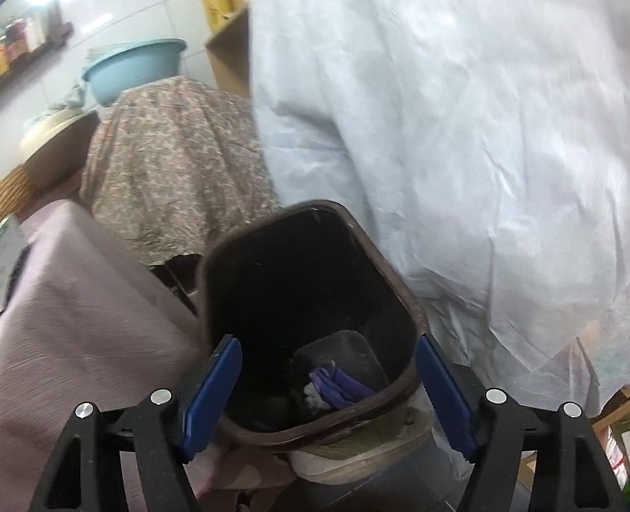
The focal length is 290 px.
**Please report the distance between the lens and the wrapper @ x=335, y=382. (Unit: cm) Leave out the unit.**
44.9

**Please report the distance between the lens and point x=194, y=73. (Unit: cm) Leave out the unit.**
94.1

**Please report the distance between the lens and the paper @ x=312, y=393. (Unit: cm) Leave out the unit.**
46.6

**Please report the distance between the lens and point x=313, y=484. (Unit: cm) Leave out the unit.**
54.1

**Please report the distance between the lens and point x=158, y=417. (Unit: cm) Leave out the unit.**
6.3

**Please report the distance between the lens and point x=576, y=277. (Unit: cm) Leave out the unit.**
11.8

